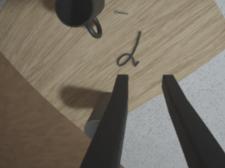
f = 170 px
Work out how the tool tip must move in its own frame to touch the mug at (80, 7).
left 4.4 inches / up 1.2 inches / forward 9.7 inches
